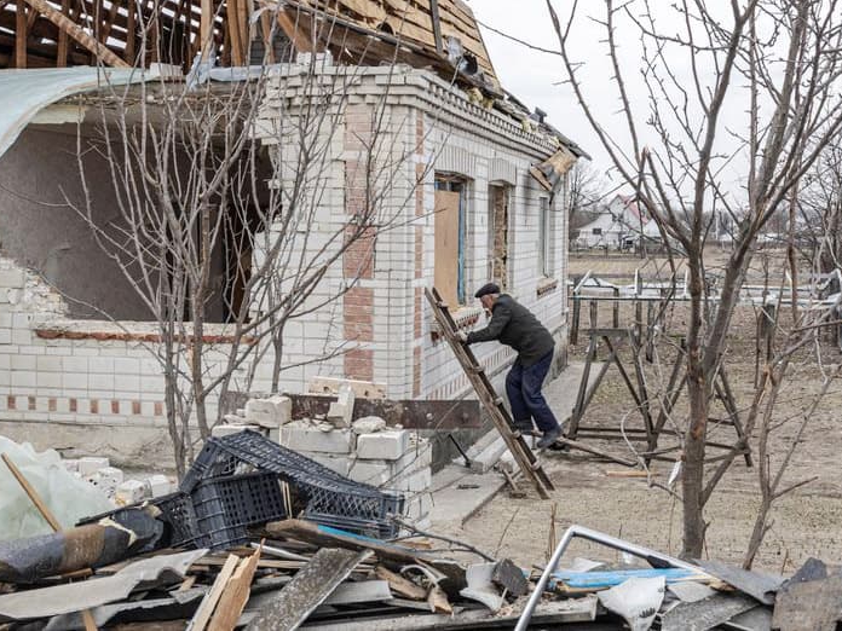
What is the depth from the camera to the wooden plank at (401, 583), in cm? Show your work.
Edges: (374, 570), (425, 599)
Actual span across the view ~ 23.2 cm
Apparent span = sqrt((425 - 374)**2 + (599 - 570)**2) = 59 px
Focal length ~ 1090 px
Distance from the camera = focal length * actual span / apparent span = 1090 * 23.2 / 59 = 428.6 cm
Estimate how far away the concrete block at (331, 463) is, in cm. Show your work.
Edges: (303, 452), (349, 475)
Actual span across the view ~ 33.0 cm
Apparent span = sqrt((349 - 303)**2 + (475 - 452)**2) = 51 px
Distance from the camera = focal length * actual span / apparent span = 1090 * 33.0 / 51 = 705.3 cm
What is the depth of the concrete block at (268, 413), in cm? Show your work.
Edges: (243, 411), (291, 411)
Actual span across the view ~ 30.9 cm
Apparent span = 291 - 243 = 48 px
Distance from the camera = focal length * actual span / apparent span = 1090 * 30.9 / 48 = 701.7 cm
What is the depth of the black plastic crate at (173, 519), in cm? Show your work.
Edges: (170, 493), (181, 548)
Actual span across the view ~ 25.5 cm
Apparent span = sqrt((181 - 170)**2 + (548 - 493)**2) = 56 px
Distance from the camera = focal length * actual span / apparent span = 1090 * 25.5 / 56 = 496.3 cm
